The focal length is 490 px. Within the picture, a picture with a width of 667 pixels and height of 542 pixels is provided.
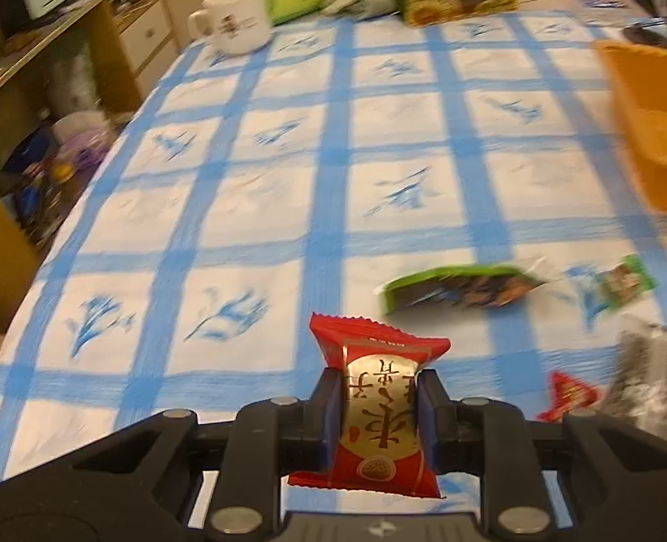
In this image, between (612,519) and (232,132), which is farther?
(232,132)

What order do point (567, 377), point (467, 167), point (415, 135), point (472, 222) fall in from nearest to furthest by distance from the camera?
point (567, 377)
point (472, 222)
point (467, 167)
point (415, 135)

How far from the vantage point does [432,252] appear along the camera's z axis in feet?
1.11

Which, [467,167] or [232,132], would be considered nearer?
[467,167]

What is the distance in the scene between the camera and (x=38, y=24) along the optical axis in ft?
2.94

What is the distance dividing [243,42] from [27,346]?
47.3cm

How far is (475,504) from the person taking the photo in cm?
22.3

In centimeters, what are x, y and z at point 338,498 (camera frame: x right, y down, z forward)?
(0.0, 11.9, 23.8)

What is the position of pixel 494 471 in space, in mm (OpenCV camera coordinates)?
(25, 33, 72)

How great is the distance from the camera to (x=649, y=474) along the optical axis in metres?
0.06

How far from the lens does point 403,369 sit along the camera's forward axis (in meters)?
0.15

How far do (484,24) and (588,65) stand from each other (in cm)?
17.0

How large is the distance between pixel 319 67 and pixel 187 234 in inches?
11.29

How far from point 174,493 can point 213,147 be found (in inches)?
17.28

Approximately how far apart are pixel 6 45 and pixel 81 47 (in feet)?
0.90

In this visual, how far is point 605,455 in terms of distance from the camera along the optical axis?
7.1 cm

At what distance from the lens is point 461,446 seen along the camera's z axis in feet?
0.31

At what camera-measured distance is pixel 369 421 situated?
14.2 cm

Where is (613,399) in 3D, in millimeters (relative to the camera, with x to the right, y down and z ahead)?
(149, 71, 227)

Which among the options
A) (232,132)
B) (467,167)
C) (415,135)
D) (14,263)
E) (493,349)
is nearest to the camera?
(493,349)

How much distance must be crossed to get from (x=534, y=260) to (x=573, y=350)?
6.8cm

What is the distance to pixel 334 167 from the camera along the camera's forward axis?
418 mm

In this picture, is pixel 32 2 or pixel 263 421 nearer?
pixel 263 421
